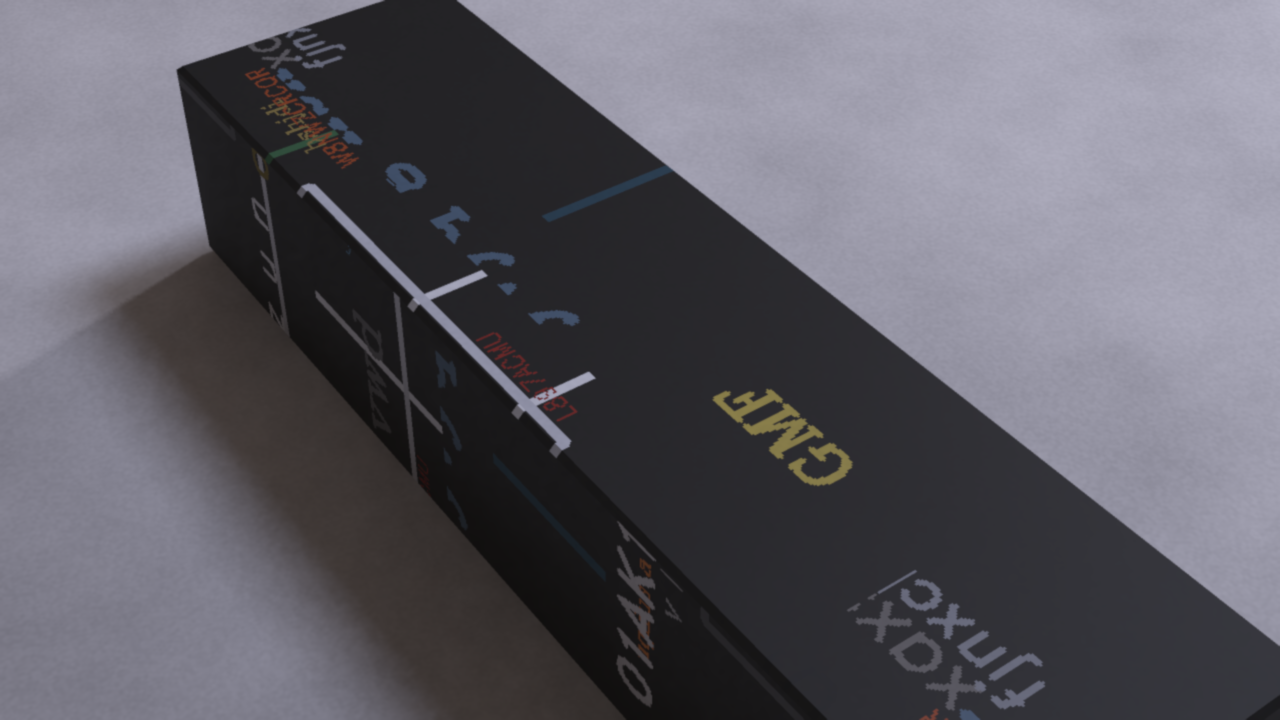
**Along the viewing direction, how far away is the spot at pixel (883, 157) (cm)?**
About 30.2 centimeters

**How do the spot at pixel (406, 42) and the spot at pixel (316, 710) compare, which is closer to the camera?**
The spot at pixel (316, 710)

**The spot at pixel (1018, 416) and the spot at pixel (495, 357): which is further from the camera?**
The spot at pixel (1018, 416)

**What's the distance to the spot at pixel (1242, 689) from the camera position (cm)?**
About 17.2 centimeters

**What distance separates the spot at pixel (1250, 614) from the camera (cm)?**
About 22.5 centimeters

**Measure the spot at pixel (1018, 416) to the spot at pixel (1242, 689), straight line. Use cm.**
About 8.4 centimeters

